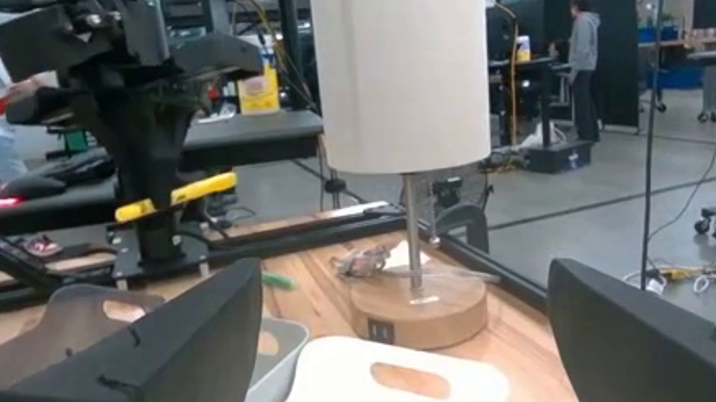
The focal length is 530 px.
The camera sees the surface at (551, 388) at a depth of 42.3cm.
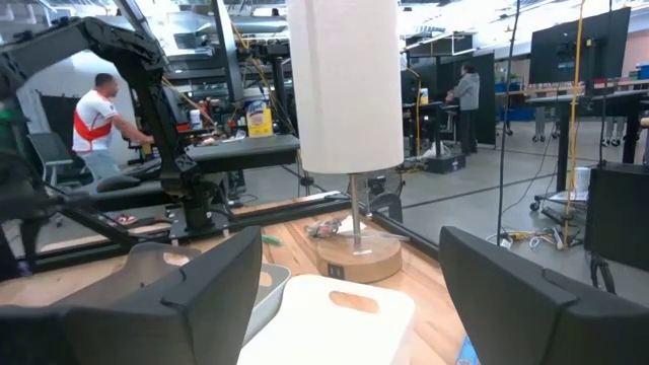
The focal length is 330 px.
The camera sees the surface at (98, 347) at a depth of 3.7cm.
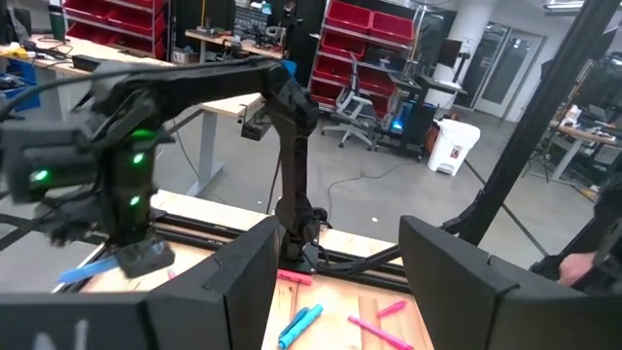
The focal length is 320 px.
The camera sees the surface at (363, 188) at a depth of 307.9cm.
